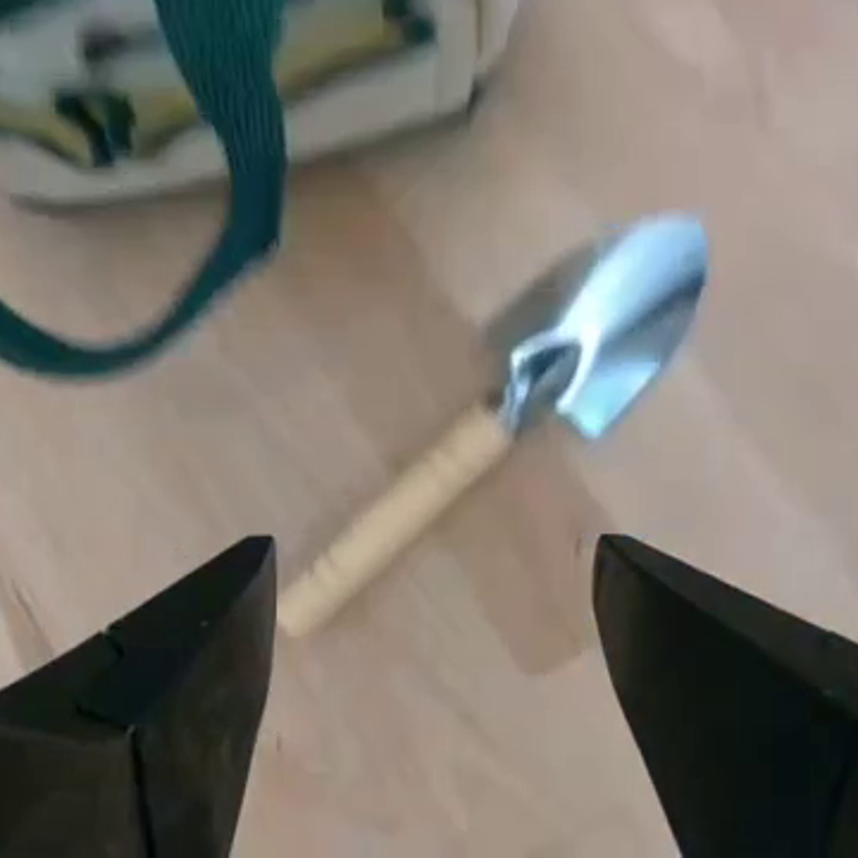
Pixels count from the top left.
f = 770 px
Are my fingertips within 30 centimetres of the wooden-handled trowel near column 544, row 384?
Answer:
Yes.
